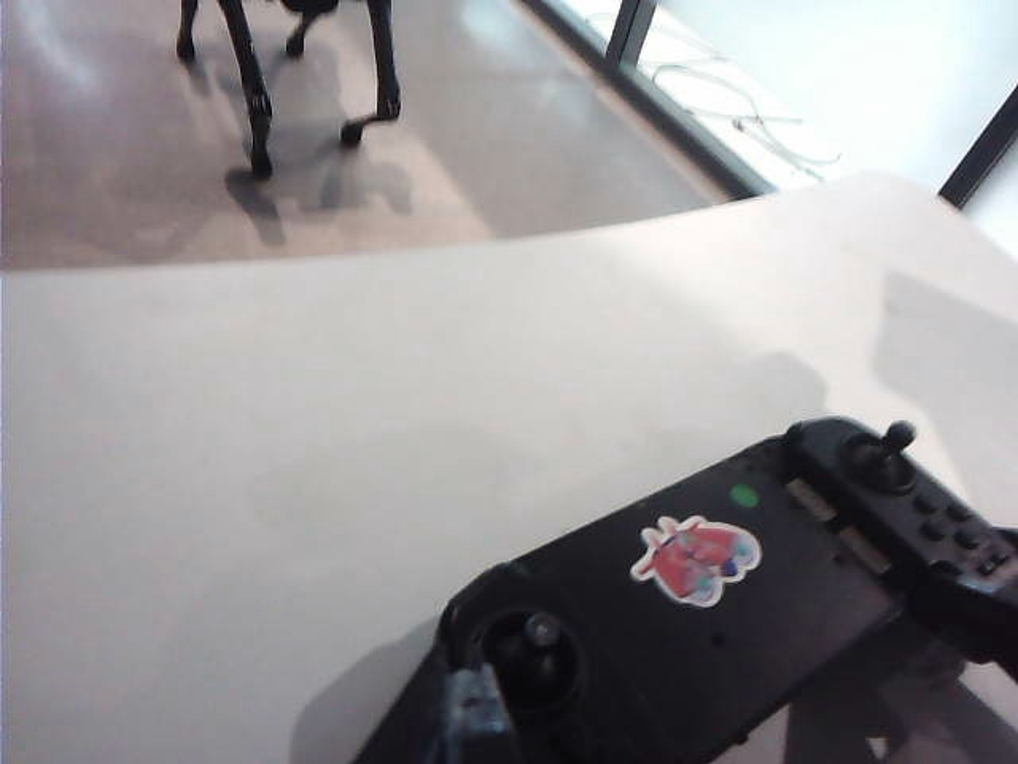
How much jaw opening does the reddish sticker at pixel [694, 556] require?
About 3.5 centimetres across.
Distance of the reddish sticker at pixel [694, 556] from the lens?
Looks like 25.6 centimetres.
